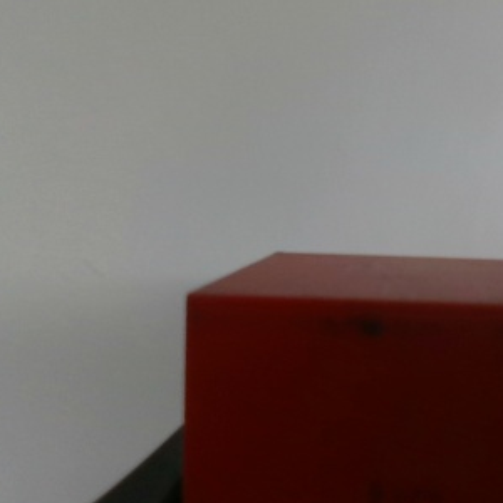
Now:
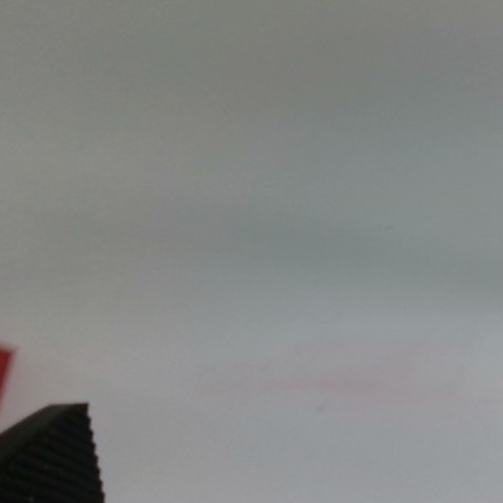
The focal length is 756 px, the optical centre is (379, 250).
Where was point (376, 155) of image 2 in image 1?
[26, 116]
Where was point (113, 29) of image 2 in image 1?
out of view
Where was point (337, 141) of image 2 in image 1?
out of view
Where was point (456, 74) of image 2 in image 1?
out of view
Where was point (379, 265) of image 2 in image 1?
[87, 367]
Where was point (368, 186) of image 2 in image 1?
[24, 195]
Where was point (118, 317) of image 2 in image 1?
out of view
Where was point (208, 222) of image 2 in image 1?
out of view
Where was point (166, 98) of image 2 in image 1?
out of view
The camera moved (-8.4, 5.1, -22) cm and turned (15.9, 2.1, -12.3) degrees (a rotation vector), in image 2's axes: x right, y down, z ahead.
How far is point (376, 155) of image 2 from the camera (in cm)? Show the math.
Same point in image 1: (26, 116)
Lens distortion: small
Without the rotation = (26, 116) rotated by (-15.9, -2.1, 12.3) degrees = (15, 251)
Disparity in x = 15 - 376 = -361 px
Pixels from centre = 15 - 379 = -364 px
Depth = (focal length * move right - pixels from centre * move ahead) / disparity = (756 * (-8.4) - (-364) * (-22)) / (-361) = (-6350.4 - 8008) / (-361) = -14358.4 / (-361) = 39.8 cm
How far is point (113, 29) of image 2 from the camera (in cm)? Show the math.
Same point in image 1: out of view, so can't triangulate
Depth by eye ~ 41.3 cm
